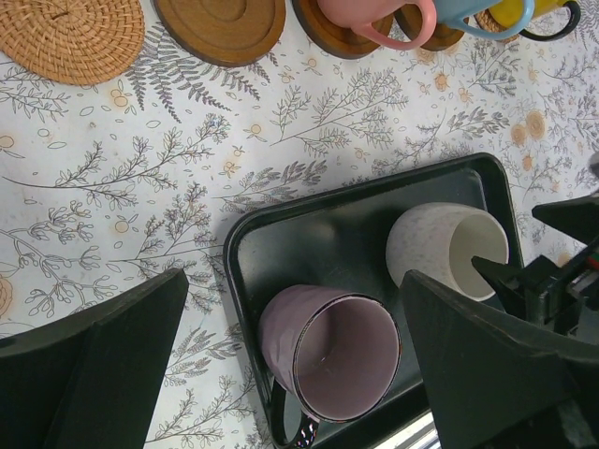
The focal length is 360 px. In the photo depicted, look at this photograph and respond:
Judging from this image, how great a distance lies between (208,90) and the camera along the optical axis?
0.976 feet

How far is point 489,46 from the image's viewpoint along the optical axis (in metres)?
0.447

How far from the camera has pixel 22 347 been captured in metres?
0.070

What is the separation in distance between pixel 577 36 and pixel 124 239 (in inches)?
26.09

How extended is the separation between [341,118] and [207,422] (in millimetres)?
294

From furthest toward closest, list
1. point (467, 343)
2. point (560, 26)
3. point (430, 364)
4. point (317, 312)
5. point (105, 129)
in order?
point (560, 26) > point (105, 129) > point (317, 312) > point (430, 364) > point (467, 343)

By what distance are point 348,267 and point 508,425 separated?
279 mm

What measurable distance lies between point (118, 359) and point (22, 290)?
205 mm

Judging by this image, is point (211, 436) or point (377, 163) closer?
point (211, 436)

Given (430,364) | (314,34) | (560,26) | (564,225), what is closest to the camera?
(430,364)

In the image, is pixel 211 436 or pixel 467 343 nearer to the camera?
pixel 467 343

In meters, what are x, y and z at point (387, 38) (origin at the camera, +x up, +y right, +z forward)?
(0.165, 0.074, 0.312)

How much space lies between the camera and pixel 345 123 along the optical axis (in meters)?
0.354

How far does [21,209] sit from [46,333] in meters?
0.211

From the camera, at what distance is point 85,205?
0.849 ft

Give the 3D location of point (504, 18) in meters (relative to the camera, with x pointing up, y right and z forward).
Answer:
(0.252, 0.241, 0.429)

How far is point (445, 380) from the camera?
0.106m

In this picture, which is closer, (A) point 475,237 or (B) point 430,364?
(B) point 430,364

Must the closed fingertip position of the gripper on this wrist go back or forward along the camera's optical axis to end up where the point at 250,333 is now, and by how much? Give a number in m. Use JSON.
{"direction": "forward", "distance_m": 0.139}

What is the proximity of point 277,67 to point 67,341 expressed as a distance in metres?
0.302

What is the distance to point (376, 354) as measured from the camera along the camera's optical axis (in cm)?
28.3

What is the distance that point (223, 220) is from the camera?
30.2 cm

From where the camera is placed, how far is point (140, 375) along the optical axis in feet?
0.350

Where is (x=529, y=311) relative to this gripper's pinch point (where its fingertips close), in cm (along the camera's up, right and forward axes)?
(-2.9, 13.7, 6.2)

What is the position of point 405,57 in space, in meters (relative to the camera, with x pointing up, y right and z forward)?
(0.185, 0.111, 0.388)

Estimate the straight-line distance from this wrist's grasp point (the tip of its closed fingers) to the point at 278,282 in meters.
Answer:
0.176

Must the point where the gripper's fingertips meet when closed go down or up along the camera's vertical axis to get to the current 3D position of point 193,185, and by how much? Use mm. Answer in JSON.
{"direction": "up", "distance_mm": 54}
